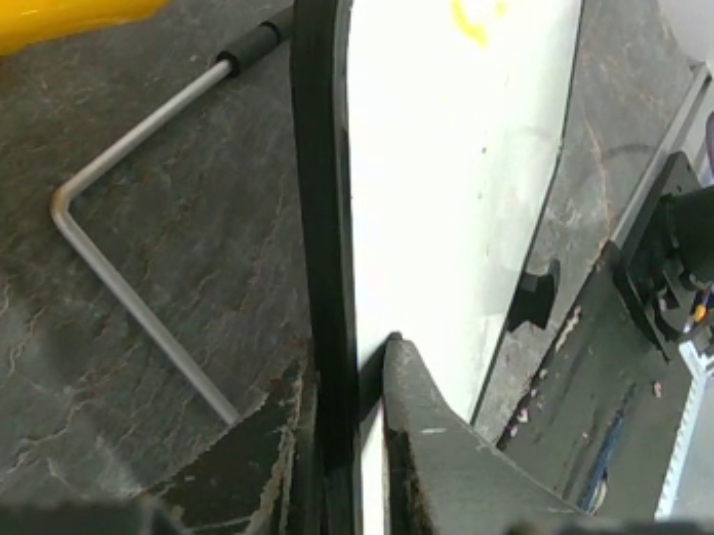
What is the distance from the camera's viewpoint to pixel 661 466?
0.456 m

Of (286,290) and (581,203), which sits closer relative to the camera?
(286,290)

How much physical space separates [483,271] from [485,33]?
8.9 cm

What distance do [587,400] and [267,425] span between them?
13.44 inches

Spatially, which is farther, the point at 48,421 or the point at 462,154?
the point at 48,421

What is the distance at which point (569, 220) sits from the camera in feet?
1.514

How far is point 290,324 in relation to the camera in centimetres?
27.5

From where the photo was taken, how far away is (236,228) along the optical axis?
269mm

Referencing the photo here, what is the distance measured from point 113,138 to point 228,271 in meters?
0.055

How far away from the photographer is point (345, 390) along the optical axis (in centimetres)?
12.3

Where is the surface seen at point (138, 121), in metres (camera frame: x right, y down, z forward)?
(-0.068, -0.045, 0.250)

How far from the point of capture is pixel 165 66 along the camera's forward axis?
26.4 cm

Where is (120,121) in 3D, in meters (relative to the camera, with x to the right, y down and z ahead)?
(-0.072, -0.044, 0.244)

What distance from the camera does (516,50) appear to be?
21.3 centimetres

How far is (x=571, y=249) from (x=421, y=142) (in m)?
0.334

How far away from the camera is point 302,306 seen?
0.282 m

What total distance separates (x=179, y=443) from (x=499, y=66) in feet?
0.445

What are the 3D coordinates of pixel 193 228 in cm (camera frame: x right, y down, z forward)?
(-5.2, -1.2, 25.5)

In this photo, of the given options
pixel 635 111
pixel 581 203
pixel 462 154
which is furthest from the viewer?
pixel 635 111

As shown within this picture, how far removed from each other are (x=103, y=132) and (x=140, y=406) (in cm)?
8.2

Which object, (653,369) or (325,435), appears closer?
(325,435)

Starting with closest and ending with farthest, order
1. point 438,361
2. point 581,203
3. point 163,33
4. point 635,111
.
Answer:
1. point 438,361
2. point 163,33
3. point 581,203
4. point 635,111

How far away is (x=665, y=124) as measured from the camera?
25.15 inches
